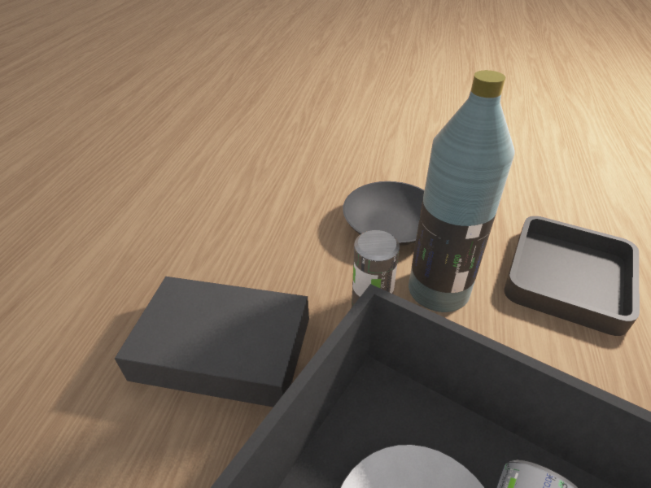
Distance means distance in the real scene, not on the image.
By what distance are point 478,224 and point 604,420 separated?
22.6 cm

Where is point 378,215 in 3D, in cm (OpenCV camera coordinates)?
(9.1, -4.9, 77.6)

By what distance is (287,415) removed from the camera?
400mm

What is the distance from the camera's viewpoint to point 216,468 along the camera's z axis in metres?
0.47

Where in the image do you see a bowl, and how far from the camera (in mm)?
(386, 209), 787 mm

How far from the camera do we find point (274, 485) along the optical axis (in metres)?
0.44

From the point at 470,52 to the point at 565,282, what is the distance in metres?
0.94

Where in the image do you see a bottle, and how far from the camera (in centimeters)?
(461, 197), 49.5 centimeters

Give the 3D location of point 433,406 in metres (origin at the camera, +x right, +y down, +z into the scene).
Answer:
(0.123, 0.186, 0.519)

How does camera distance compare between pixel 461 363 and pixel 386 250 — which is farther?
pixel 386 250

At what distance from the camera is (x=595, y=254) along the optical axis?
27.58 inches

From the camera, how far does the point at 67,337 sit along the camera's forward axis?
1.961 ft

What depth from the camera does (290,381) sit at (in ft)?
1.76

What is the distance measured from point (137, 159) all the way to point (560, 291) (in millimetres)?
806

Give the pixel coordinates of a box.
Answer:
[217,341]

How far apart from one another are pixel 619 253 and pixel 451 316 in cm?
30.1

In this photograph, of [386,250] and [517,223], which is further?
[517,223]

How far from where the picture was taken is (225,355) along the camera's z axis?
0.52m

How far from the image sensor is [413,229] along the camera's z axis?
747 mm

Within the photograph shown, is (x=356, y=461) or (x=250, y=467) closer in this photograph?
(x=250, y=467)

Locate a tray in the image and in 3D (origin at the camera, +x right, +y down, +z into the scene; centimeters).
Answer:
(576, 275), at (37.1, 4.6, 66.9)
